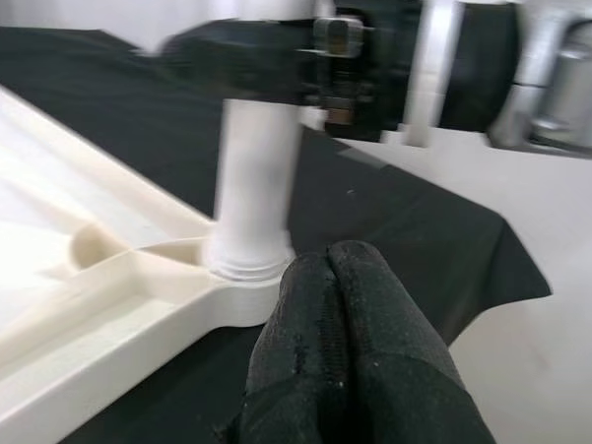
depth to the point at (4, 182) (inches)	10.6
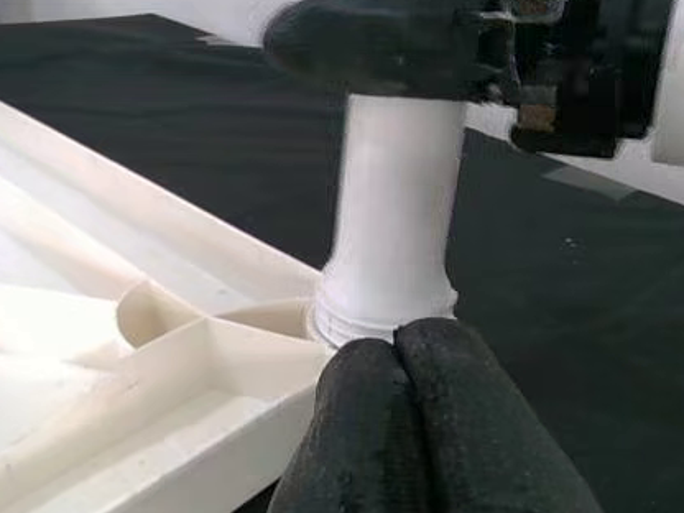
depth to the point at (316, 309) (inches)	9.2
